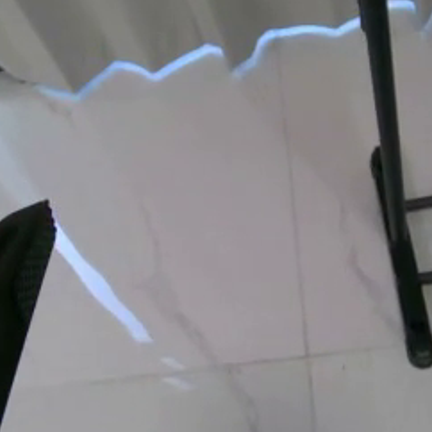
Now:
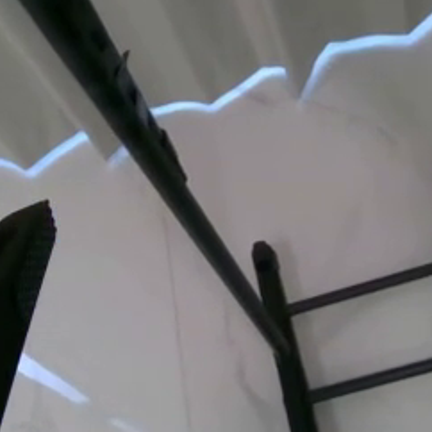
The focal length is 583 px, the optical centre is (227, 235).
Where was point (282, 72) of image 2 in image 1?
[410, 4]
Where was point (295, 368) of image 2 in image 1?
[406, 255]
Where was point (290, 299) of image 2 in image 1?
[405, 197]
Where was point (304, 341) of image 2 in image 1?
[416, 234]
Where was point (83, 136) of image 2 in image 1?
[209, 48]
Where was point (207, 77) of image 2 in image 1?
[337, 2]
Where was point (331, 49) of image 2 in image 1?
out of view
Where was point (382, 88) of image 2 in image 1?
out of view
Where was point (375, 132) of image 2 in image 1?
out of view
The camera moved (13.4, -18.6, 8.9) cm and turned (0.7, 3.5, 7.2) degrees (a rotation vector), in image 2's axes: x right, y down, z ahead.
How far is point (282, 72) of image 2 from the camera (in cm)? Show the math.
Match in image 1: (410, 4)
Lens distortion: small
Corrected for the turn = (410, 4) rotated by (-0.7, -3.5, -7.2) degrees = (342, -3)
Parallax in y = -3 - 72 = -75 px
Pixels from centre = -3 - 235 = -238 px
Depth = (focal length * move down - pixels from centre * move ahead) / parallax = (583 * (-18.6) - (-238) * 8.9) / (-75) = (-10843.8 - (-2118.2)) / (-75) = -8725.6 / (-75) = 116.3 cm
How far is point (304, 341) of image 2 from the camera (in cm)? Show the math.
Match in image 1: (416, 234)
Lens distortion: small
Corrected for the turn = (416, 234) rotated by (-0.7, -3.5, -7.2) degrees = (376, 220)
Parallax in y = 220 - 341 = -121 px
Pixels from centre = 220 - 235 = -15 px
Depth = (focal length * move down - pixels from centre * move ahead) / parallax = (583 * (-18.6) - (-15) * 8.9) / (-121) = (-10843.8 - (-133.5)) / (-121) = -10710.3 / (-121) = 88.5 cm
